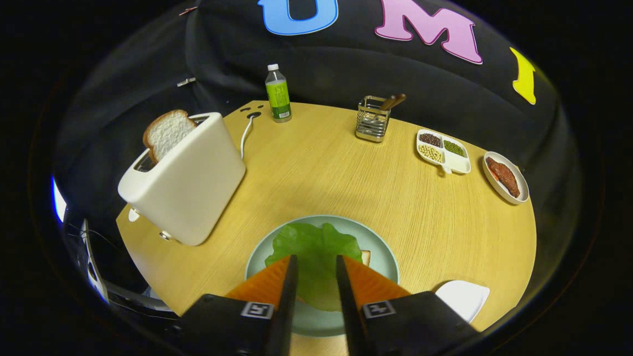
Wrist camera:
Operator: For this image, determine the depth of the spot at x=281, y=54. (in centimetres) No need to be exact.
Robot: 55 cm
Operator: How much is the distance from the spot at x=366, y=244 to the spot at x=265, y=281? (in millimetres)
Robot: 180 mm
